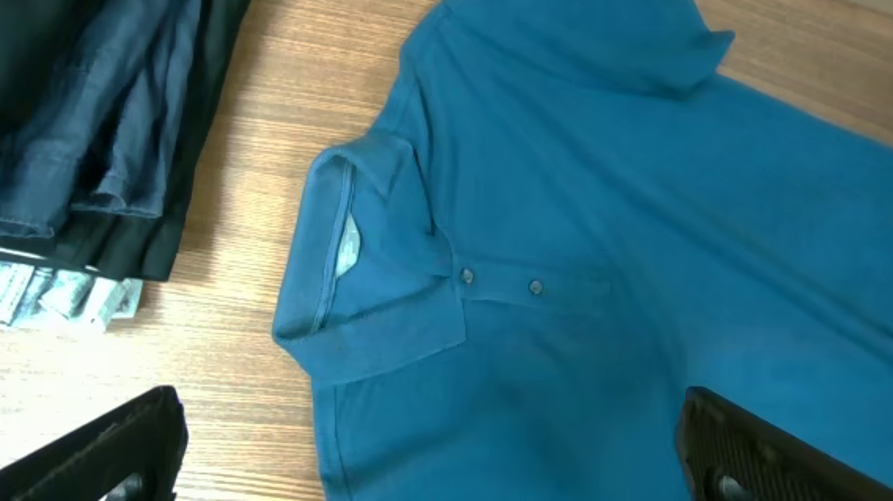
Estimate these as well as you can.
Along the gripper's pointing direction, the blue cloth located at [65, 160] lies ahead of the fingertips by 19.8 cm.
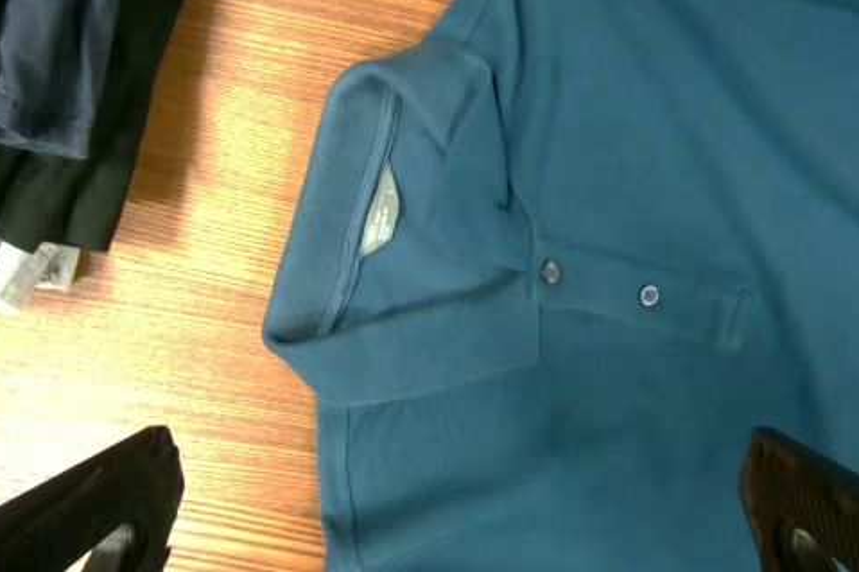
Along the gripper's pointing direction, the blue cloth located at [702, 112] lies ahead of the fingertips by 25.1 cm.
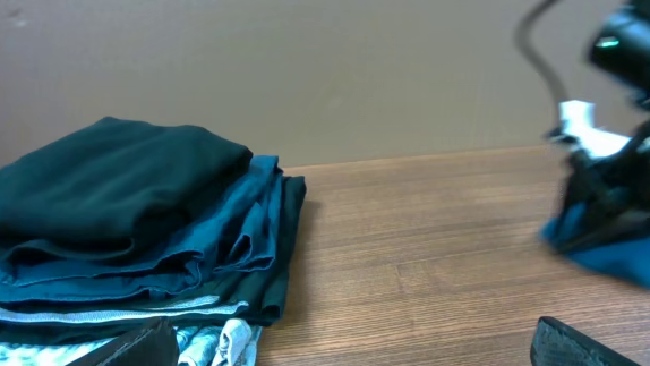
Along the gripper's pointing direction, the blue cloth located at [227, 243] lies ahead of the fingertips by 18.9 cm.
